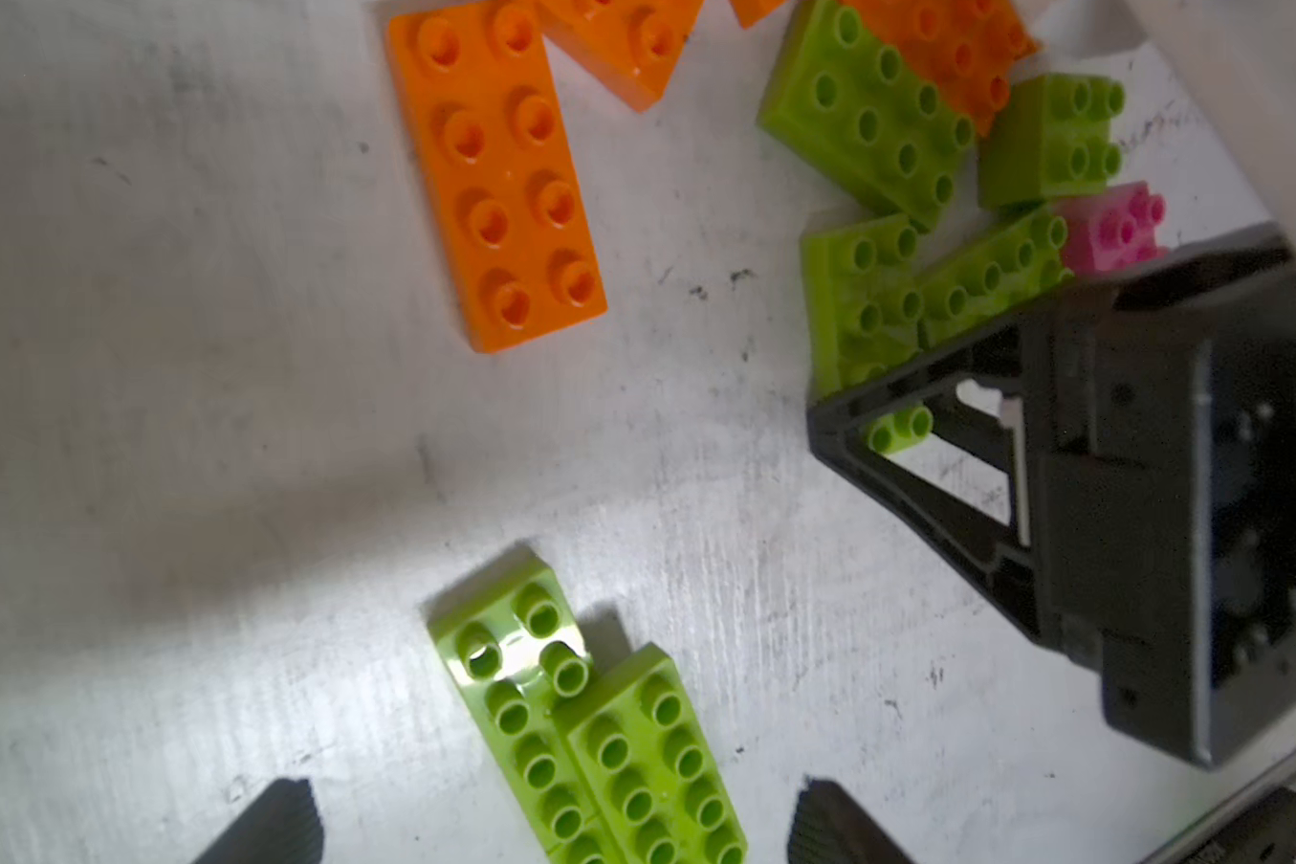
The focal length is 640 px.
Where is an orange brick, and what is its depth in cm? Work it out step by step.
Position in the image: (473, 76)
Endpoints: (428, 188), (570, 154)
Span in pixels = sqrt((570 - 428)^2 + (188 - 154)^2) = 146 px
Actual span ≈ 3.2 cm
Distance from the camera = focal length * actual span / span in pixels = 640 * 3.2 / 146 = 14.0 cm
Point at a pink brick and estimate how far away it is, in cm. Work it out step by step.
Position in the image: (1117, 219)
Endpoints: (1067, 241), (1163, 217)
Span in pixels = sqrt((1163 - 1067)^2 + (241 - 217)^2) = 99 px
Actual span ≈ 3.0 cm
Distance from the camera = focal length * actual span / span in pixels = 640 * 3.0 / 99 = 19.4 cm
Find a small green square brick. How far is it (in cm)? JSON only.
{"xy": [868, 123], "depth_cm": 16.6}
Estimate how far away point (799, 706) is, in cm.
20.0
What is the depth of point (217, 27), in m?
0.12
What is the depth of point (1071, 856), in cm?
27.3
